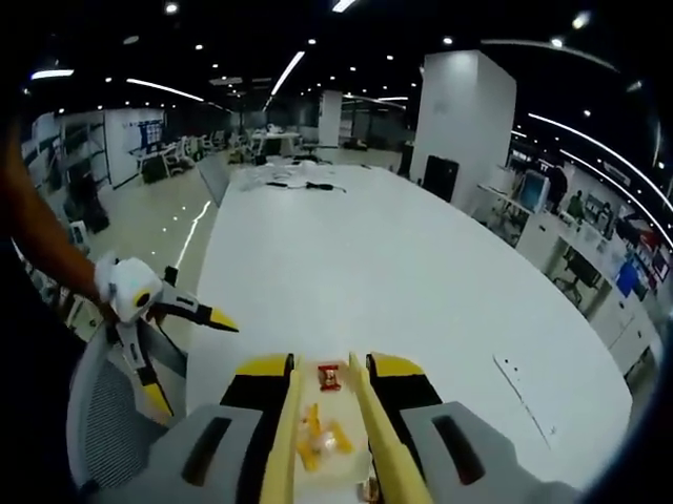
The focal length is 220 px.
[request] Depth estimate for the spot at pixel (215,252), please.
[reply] 58.1 cm
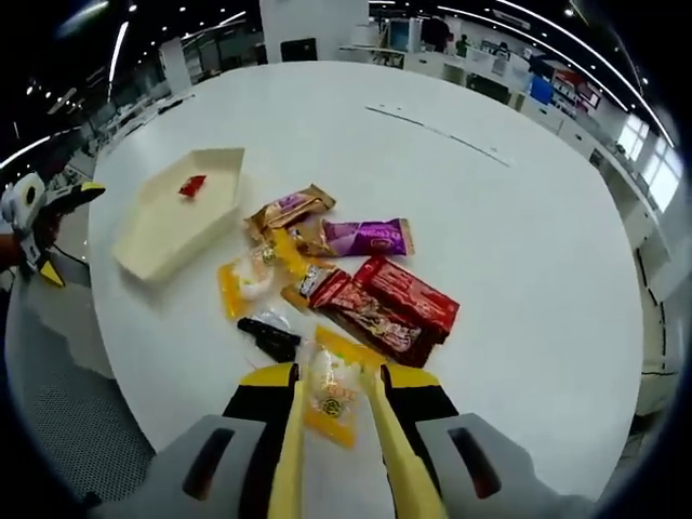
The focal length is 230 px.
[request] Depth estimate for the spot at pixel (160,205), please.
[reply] 24.5 cm
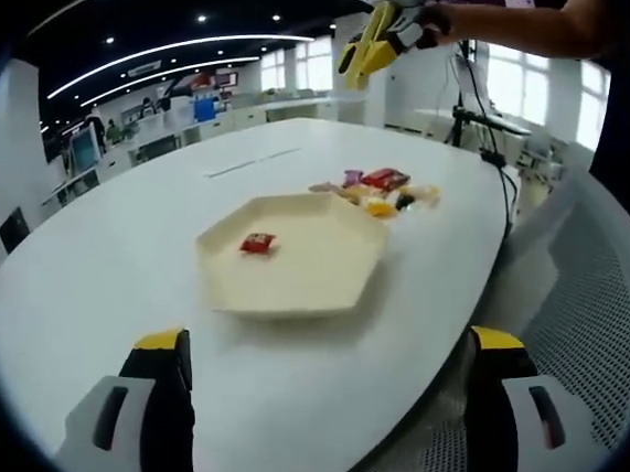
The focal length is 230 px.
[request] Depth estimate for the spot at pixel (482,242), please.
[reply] 27.1 cm
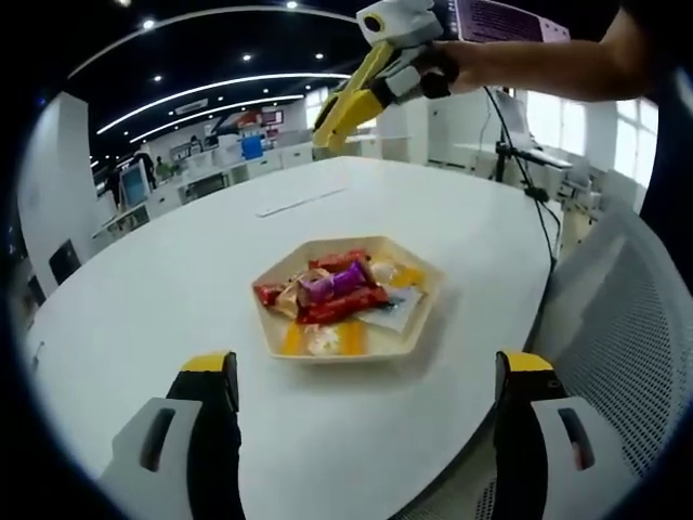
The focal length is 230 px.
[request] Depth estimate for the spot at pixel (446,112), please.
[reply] 387.9 cm
